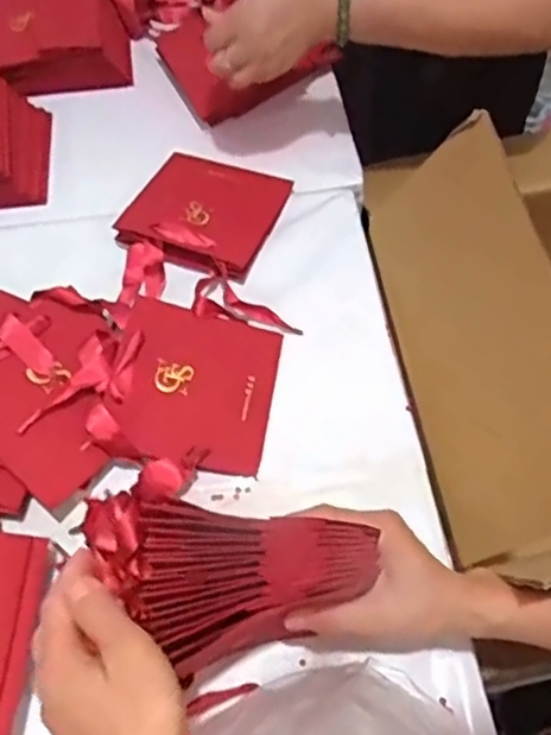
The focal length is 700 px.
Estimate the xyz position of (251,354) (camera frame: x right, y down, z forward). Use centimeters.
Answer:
(-2.1, -1.2, 64.0)

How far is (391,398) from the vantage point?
62.7 cm

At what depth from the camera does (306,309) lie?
0.67 metres

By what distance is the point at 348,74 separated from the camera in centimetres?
83.1

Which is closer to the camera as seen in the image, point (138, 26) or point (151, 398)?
point (151, 398)

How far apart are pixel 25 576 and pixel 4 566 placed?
16 millimetres

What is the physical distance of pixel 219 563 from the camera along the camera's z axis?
1.432 feet

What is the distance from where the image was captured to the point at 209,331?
2.079ft

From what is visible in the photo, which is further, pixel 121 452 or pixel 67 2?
pixel 67 2

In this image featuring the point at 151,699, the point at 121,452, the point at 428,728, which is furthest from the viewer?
the point at 121,452

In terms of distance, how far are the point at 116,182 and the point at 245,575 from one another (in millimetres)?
486

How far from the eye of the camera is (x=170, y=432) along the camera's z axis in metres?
0.59

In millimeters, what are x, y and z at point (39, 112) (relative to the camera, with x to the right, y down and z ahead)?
(-269, -292, 800)

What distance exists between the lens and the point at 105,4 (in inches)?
32.37

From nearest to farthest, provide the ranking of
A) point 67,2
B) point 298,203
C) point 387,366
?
point 387,366 < point 298,203 < point 67,2

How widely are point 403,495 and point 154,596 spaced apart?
0.811ft

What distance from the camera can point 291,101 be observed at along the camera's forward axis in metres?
0.81

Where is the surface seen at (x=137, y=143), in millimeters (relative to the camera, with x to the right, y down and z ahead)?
(-156, -253, 785)

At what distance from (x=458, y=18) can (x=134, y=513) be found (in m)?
0.51

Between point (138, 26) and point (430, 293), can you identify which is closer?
point (430, 293)

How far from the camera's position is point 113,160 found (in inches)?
30.44

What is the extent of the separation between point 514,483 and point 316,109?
1.608 feet

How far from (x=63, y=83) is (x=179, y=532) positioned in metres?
0.59
